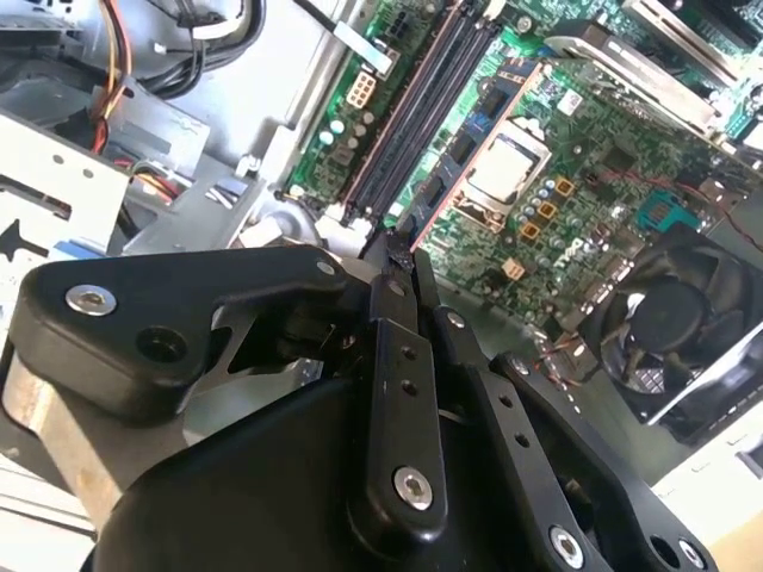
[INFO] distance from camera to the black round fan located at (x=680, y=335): 9.9 in
